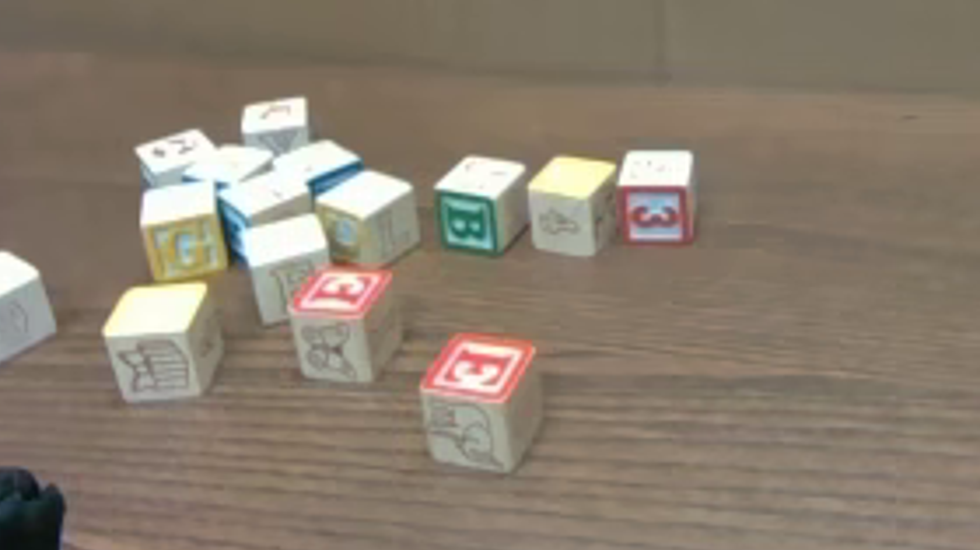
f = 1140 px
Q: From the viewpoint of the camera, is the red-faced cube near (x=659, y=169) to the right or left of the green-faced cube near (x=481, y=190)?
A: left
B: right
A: B
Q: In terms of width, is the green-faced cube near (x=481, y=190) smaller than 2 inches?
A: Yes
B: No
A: A
